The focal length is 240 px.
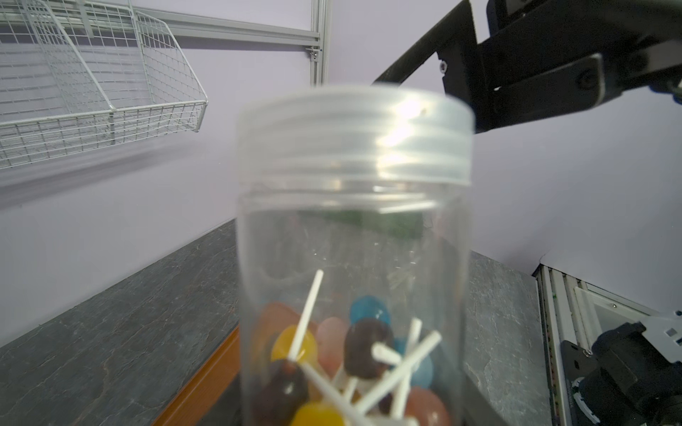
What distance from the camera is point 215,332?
1.271 feet

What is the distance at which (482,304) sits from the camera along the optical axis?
49.4 cm

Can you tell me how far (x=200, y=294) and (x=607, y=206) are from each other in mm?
843

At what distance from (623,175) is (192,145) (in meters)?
0.88

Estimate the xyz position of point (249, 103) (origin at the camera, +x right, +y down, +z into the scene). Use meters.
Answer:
(-0.228, -0.242, 0.580)

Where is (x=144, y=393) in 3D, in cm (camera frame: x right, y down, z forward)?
(-26.3, 22.6, 31.4)

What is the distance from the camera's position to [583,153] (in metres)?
0.49

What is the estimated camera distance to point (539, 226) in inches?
23.09

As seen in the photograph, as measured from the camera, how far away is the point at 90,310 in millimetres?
392

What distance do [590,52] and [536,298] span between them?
0.60m

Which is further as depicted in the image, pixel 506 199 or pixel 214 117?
pixel 506 199

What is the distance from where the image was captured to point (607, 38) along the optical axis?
0.261ft

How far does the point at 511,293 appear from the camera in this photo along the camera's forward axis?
0.53 meters

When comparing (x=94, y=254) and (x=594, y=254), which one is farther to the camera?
(x=594, y=254)

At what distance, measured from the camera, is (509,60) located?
0.11 meters

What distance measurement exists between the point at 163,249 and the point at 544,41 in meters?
0.64

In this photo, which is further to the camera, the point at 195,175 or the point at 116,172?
the point at 195,175
